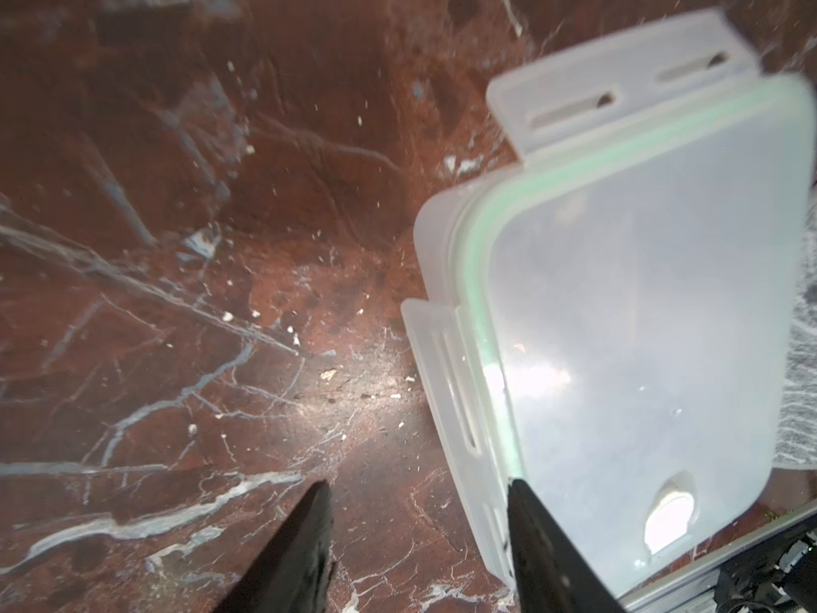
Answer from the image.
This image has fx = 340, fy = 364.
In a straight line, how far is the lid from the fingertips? 9.3 centimeters.
